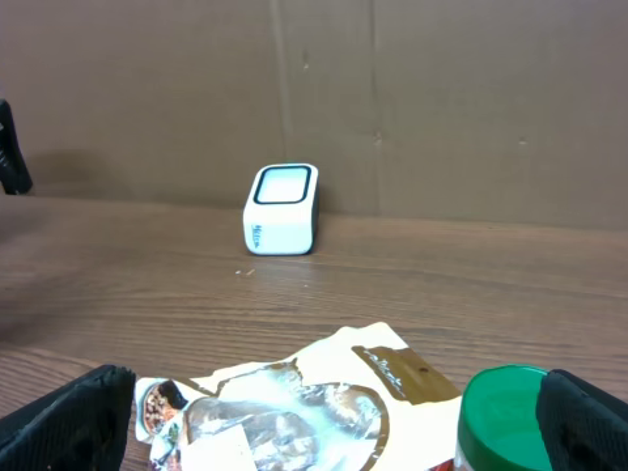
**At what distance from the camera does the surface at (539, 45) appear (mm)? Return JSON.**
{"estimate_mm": 489}

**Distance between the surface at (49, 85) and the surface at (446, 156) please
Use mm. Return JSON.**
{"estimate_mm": 739}

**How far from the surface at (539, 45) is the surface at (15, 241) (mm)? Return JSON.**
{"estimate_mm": 804}

